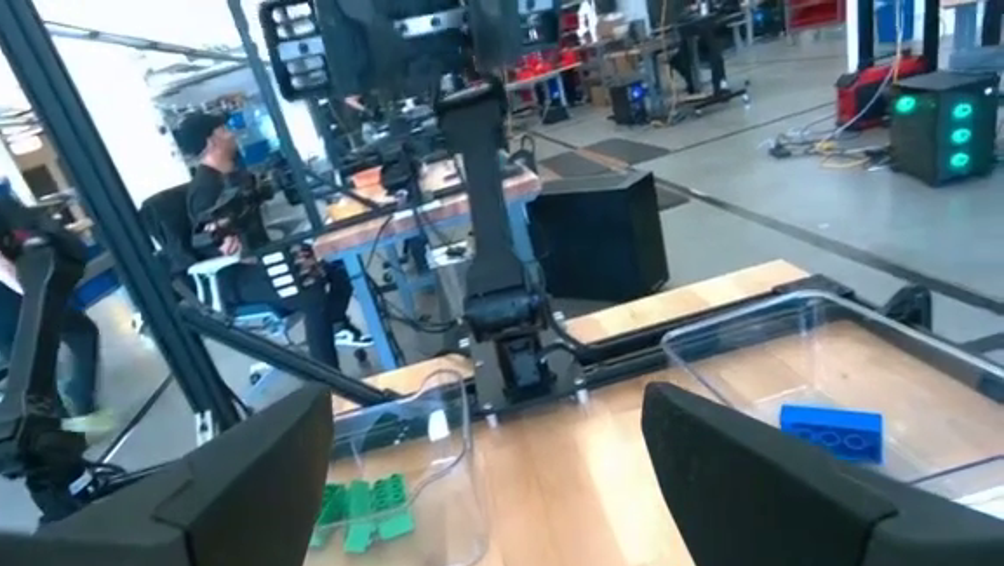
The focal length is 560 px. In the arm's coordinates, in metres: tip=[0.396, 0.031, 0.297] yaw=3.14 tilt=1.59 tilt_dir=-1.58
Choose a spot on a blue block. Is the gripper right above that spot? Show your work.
Blue block: at (830, 425)
Spot straight below the gripper: below the picture
Offset right in the picture ~ 0.215 m
Offset up in the picture ~ 0.265 m
Picture right, in the arm's axes = (cos(yaw), sin(yaw)) = (cos(3.14), sin(3.14)) = (-1.000, 0.002)
Picture up, in the arm's axes = (-sin(yaw), cos(yaw)) = (-0.002, -1.000)
Move = offset right * picture right + offset up * picture up = 0.215 * (-1.000, 0.002) + 0.265 * (-0.002, -1.000) = (-0.216, -0.265) m
Goal = tip + move = (0.396, 0.031) + (-0.216, -0.265) = (0.180, -0.234) m
Length of the move = sqrt((-0.216)**2 + (-0.265)**2) = 0.342 m
Lined up (within 0.02 m)? 0.342 >= 0.02, so no
